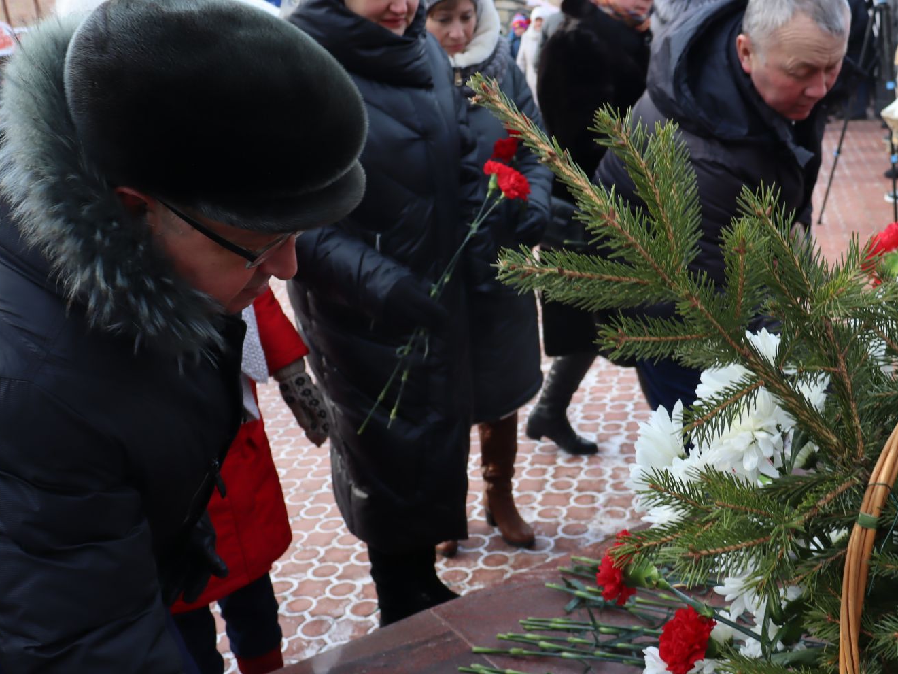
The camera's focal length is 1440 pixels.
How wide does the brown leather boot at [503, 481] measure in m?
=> 0.08
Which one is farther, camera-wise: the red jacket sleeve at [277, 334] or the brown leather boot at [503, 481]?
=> brown leather boot
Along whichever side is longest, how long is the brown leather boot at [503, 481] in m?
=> 0.37
